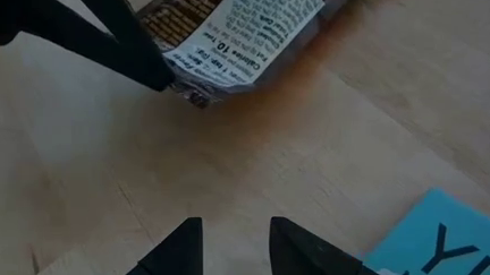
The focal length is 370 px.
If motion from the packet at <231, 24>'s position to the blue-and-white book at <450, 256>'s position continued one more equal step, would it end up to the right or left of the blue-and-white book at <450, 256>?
Right.

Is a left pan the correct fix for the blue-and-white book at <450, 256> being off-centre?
No.

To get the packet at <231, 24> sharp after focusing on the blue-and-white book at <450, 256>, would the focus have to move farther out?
Yes.

